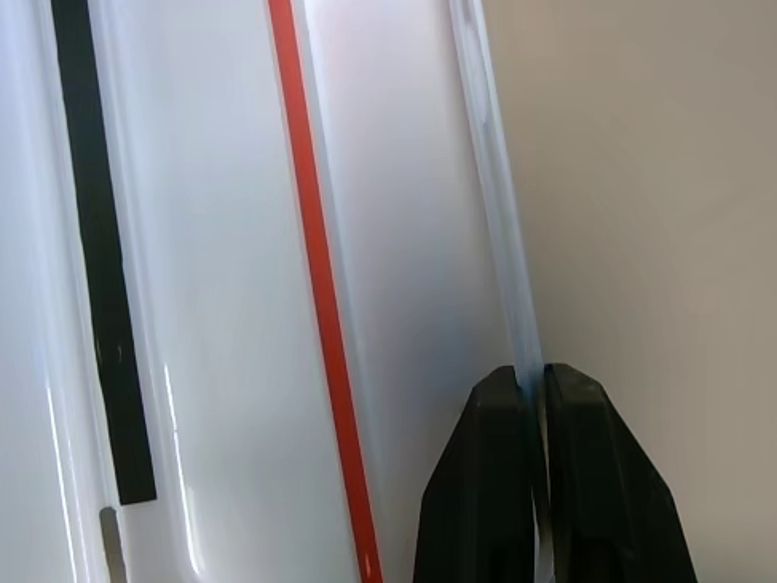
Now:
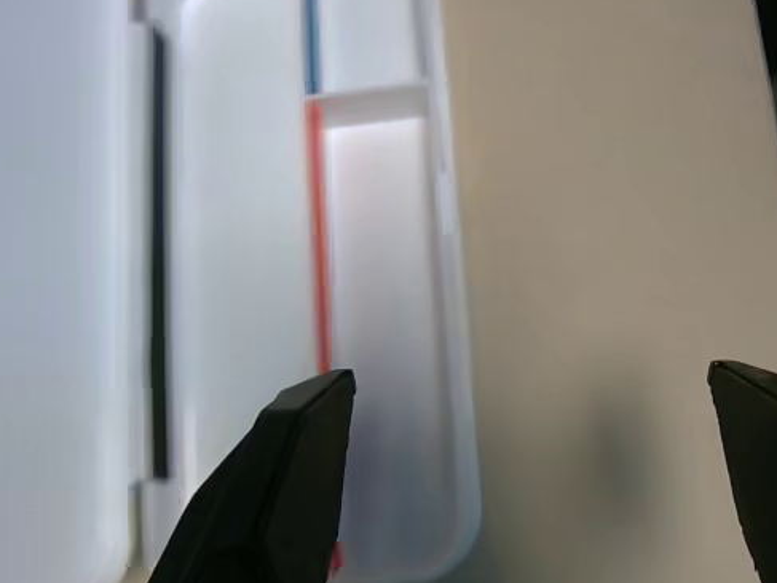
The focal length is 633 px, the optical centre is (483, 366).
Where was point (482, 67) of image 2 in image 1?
out of view
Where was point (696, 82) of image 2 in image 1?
out of view
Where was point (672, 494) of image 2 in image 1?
out of view
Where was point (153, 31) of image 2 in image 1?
out of view
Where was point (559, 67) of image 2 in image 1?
out of view
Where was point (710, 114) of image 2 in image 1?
out of view
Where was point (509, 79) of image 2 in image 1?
out of view
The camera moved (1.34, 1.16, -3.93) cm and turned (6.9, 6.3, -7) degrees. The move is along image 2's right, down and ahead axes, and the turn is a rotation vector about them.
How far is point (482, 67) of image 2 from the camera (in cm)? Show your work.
In image 1: out of view, so can't triangulate
Depth ≈ 19.4 cm
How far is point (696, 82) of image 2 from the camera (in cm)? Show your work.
In image 1: out of view, so can't triangulate
Depth ≈ 19.0 cm
